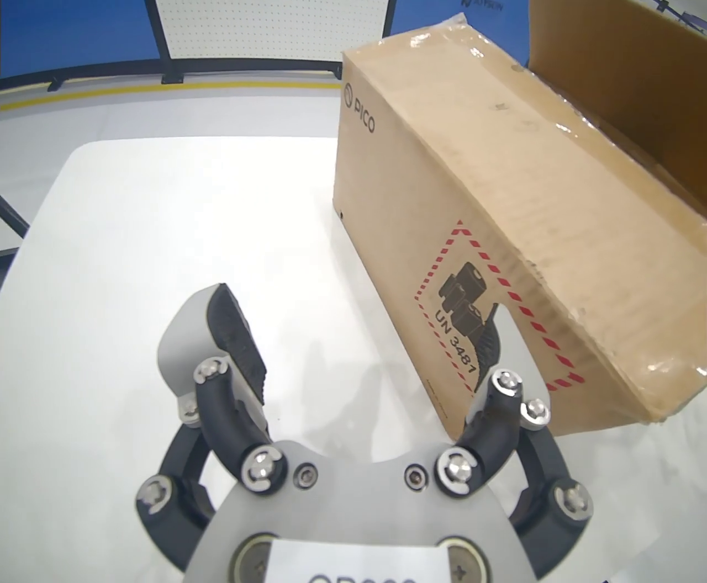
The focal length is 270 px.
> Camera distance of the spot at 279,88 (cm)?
177.6cm, roughly.
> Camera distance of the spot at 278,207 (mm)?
Estimated at 332mm.
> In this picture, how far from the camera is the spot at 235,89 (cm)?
Close to 167.1cm.
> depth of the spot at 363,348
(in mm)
I'd estimate 253mm.
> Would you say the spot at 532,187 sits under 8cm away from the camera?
No.
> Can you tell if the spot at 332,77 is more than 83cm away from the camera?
Yes.
